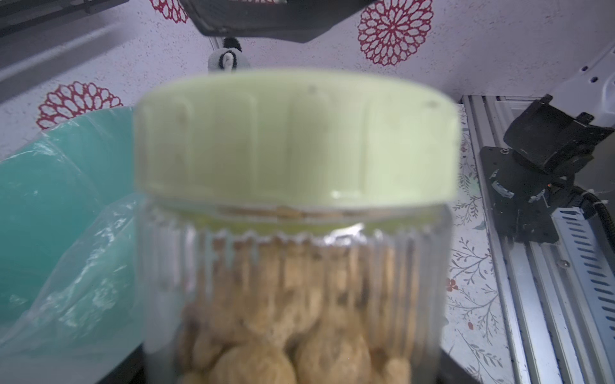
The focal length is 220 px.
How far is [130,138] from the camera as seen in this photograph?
269mm

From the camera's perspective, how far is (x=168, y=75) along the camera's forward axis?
1.972 ft

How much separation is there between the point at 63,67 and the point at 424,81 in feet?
2.695

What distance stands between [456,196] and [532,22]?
0.404 m

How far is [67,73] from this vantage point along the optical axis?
410 mm

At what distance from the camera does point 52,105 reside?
1.308 feet

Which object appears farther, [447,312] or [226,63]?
[226,63]

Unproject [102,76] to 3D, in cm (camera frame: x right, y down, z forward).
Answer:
(-40.9, -22.9, 46.3)

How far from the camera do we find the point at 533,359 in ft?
0.830

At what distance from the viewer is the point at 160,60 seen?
0.574 meters

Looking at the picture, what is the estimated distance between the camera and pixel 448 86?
58.3 cm

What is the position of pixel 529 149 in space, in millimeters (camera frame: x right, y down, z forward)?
(357, -56, 324)

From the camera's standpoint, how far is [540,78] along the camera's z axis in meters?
0.511

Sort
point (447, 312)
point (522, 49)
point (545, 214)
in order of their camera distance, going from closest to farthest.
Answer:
point (447, 312)
point (545, 214)
point (522, 49)

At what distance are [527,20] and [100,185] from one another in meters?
0.830

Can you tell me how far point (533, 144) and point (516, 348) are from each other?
0.265m

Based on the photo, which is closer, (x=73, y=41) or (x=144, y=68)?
(x=73, y=41)

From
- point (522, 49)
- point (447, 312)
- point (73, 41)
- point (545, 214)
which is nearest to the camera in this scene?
point (447, 312)

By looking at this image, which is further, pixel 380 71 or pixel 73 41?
pixel 380 71

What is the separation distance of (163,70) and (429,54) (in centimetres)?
70.5

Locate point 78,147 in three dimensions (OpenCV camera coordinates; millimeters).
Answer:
(-245, -46, 245)

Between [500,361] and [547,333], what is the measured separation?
75mm

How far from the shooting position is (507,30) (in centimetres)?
47.8
